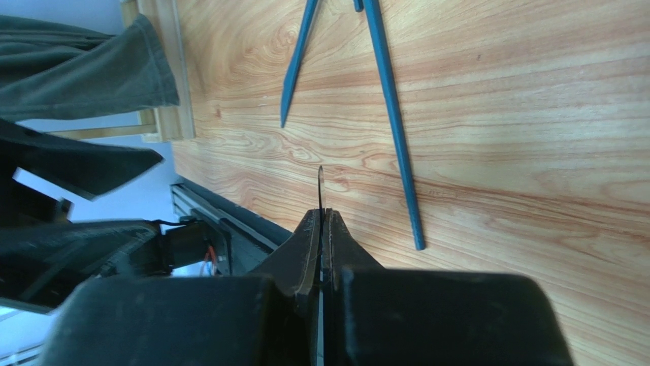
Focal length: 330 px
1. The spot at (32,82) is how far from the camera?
35.7 centimetres
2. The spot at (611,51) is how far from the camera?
10.3 centimetres
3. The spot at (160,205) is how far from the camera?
79.3 centimetres
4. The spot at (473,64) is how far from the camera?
14.0 centimetres
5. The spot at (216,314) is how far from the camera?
3.2 centimetres
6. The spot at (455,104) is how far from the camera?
15.0 centimetres
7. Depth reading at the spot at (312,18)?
22.3 centimetres
